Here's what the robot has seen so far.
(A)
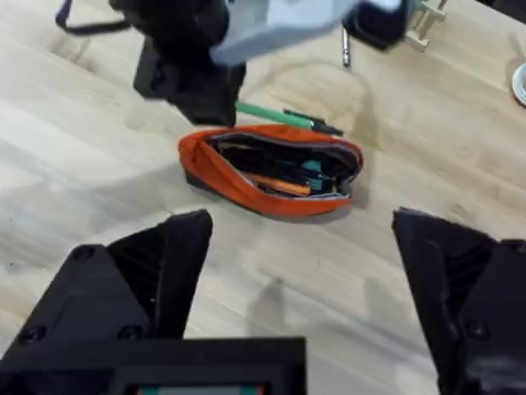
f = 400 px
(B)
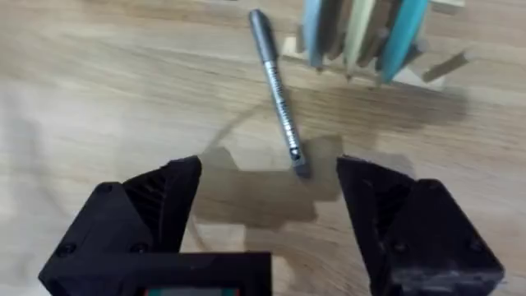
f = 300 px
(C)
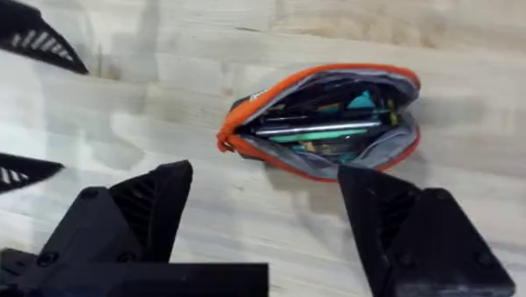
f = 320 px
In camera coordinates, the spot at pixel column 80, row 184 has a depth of 19 in.
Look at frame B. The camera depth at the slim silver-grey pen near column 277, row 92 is 10 in.
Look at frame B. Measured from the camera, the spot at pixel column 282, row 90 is 10 in away.
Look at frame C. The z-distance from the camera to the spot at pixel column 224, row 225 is 18 in.
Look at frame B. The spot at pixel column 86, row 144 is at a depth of 11 in.
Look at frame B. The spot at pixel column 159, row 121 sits 10 in from the camera.
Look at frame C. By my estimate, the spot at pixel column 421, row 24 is 15 in from the camera.
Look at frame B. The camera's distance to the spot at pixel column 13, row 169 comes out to 11 in.
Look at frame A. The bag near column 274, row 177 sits 20 in from the camera.
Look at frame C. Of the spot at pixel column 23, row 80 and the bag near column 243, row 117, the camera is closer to the bag near column 243, row 117.
